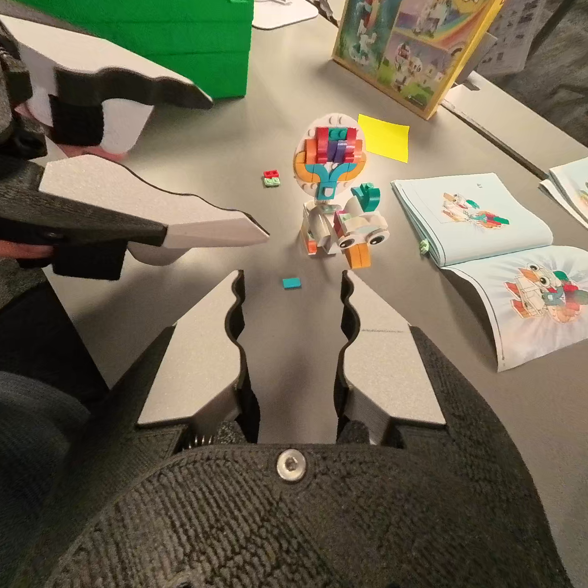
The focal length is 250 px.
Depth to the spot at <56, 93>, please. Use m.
0.115 m
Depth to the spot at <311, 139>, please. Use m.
0.188 m
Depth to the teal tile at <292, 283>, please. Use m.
0.230 m
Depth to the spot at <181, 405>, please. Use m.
0.066 m
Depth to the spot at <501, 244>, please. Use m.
0.285 m
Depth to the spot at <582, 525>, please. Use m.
0.187 m
